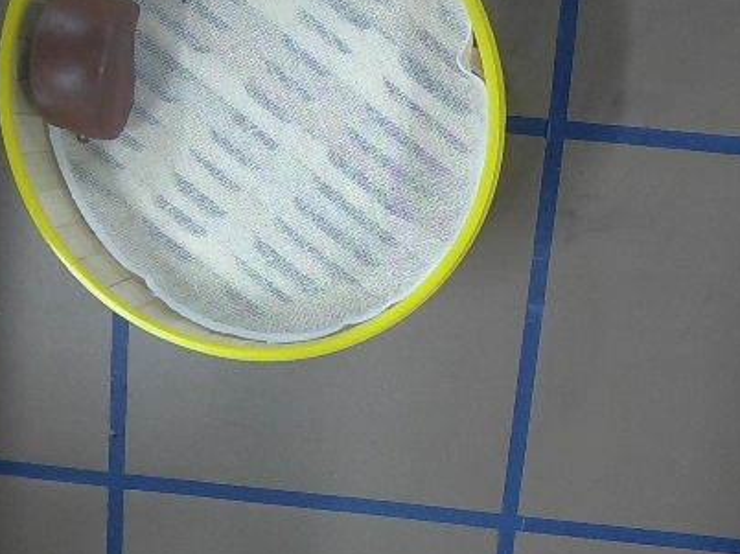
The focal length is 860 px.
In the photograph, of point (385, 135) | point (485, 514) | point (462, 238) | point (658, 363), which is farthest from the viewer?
point (485, 514)

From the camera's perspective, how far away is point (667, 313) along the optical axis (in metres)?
0.48

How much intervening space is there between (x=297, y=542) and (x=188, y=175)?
250 mm

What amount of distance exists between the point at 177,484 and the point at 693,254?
1.119 feet

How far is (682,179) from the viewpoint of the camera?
46.4cm

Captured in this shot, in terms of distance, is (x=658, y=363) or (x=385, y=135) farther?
(x=658, y=363)

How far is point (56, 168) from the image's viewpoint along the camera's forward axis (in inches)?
16.42

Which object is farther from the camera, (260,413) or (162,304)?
(260,413)

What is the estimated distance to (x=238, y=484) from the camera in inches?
21.22

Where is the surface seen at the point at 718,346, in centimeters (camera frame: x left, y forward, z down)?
(-20.2, 47.9, 4.1)

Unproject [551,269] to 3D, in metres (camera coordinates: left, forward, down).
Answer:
(-0.104, 0.485, -0.004)

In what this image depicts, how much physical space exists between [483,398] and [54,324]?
0.26 m

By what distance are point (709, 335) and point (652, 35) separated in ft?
0.57

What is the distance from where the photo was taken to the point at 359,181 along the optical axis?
405 millimetres

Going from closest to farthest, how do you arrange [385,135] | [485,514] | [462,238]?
[462,238] < [385,135] < [485,514]

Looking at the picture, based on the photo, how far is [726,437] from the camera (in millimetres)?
488

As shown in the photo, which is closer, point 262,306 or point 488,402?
point 262,306

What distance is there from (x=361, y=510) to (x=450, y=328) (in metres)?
0.13

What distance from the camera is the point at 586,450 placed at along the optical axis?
50.2cm

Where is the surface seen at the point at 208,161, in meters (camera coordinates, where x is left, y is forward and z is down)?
(0.075, 0.414, -0.055)

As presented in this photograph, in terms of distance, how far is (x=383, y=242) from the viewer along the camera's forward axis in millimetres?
407

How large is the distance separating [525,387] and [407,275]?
13.8cm

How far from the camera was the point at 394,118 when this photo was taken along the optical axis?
0.40 m
